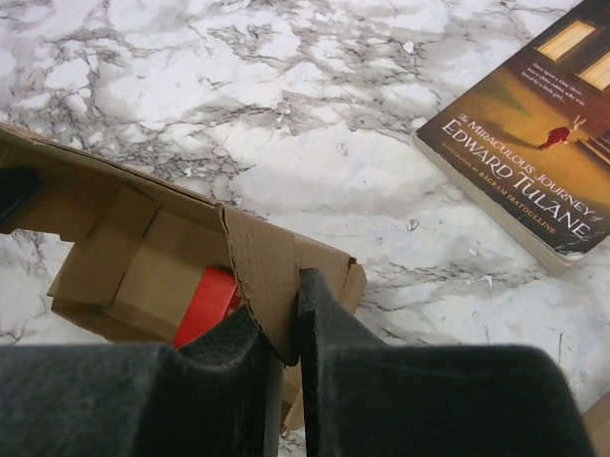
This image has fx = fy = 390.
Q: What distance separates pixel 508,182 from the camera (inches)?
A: 9.3
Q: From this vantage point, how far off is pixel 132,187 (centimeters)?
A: 28.1
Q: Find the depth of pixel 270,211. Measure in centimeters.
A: 29.2
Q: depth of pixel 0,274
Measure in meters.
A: 0.339
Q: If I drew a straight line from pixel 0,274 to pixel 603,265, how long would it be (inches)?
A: 17.8
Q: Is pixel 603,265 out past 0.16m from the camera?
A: Yep.
